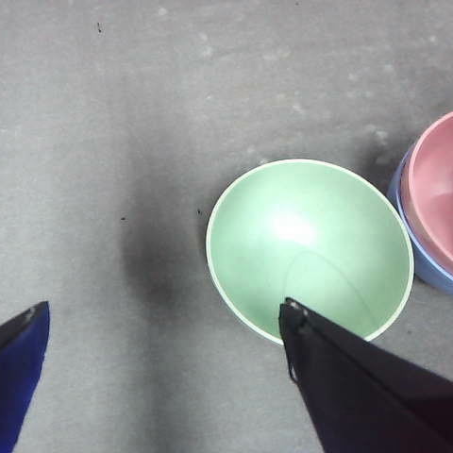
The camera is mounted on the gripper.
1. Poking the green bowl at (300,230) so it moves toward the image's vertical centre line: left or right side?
right
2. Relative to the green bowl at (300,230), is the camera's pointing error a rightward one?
no
